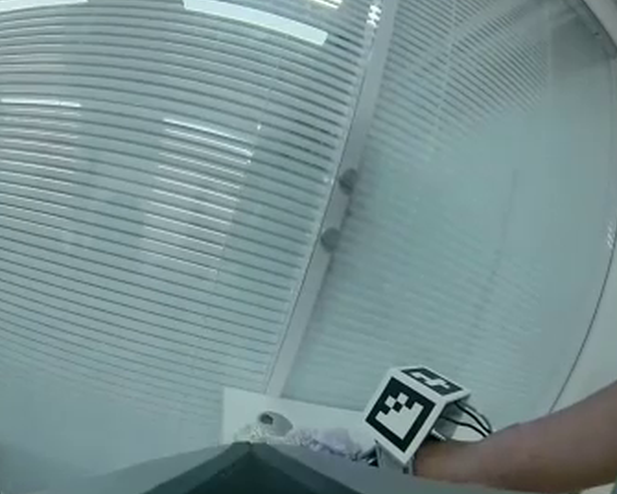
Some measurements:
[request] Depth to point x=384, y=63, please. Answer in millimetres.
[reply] Around 531 millimetres.
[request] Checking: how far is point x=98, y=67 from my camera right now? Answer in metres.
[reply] Around 0.398 metres.
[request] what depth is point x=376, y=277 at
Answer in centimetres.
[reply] Around 56.4 centimetres.
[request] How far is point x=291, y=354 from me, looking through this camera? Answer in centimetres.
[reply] Around 51.0 centimetres.
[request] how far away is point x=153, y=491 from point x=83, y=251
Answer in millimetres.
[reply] Around 518 millimetres.
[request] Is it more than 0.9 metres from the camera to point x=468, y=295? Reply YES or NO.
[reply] NO.
